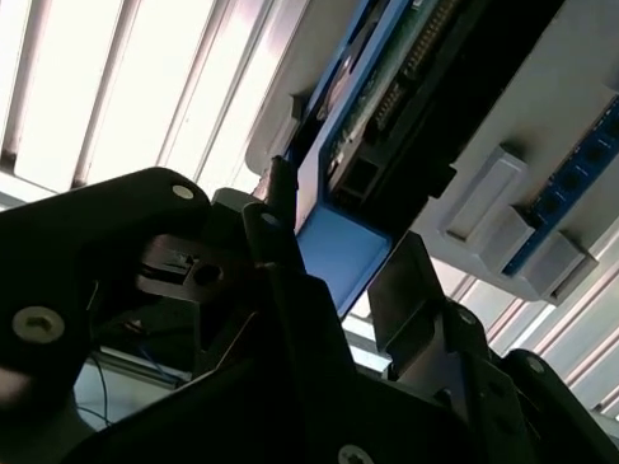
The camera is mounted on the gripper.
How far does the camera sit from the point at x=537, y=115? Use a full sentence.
The point at x=537, y=115 lies at roughly 10.3 inches from the camera.
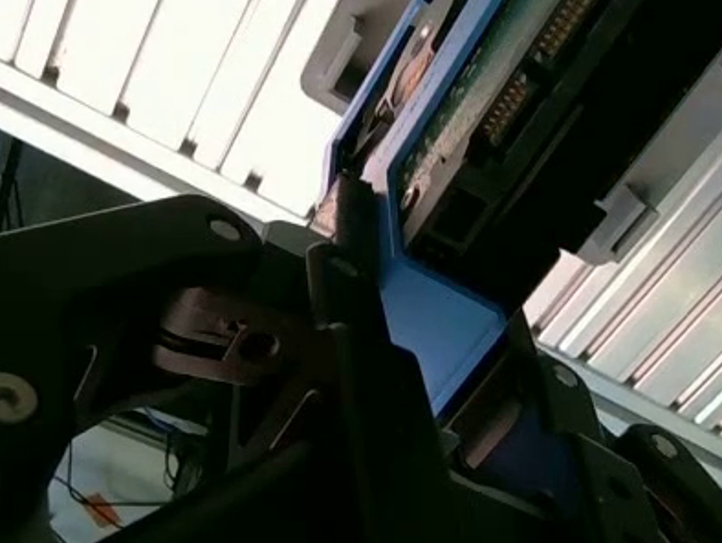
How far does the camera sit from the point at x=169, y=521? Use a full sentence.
The point at x=169, y=521 lies at roughly 2.7 inches from the camera.
